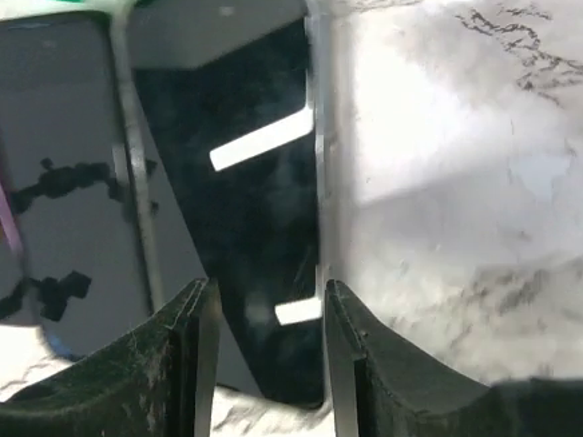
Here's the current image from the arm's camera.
What's the distance between the gripper's fingertips and the phone at <222, 50>? Report lengths in cm. Return JSON.
=> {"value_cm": 7.6}
